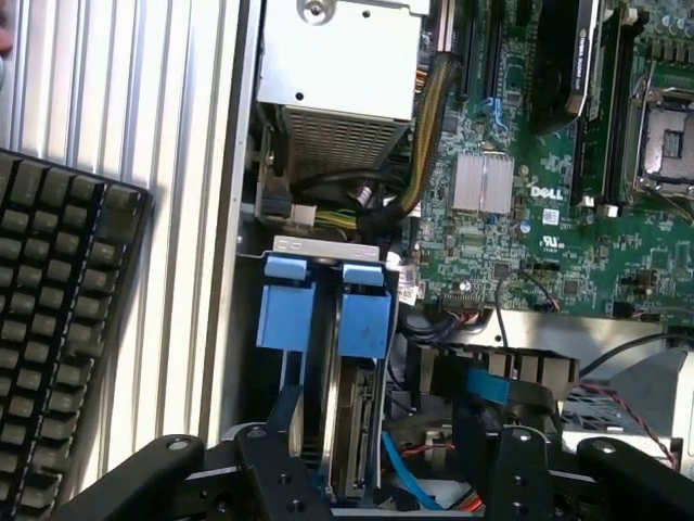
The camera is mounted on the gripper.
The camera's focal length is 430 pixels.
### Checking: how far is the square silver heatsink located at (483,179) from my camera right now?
12.5 in

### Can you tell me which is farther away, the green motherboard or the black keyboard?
the green motherboard

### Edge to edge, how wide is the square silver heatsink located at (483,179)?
1.8 in

